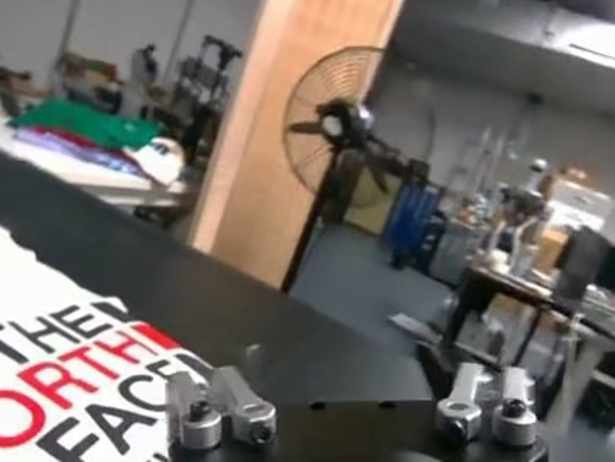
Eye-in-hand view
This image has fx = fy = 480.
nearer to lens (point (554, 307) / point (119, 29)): point (554, 307)
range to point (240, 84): 1.11 m
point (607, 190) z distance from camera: 6.40 m
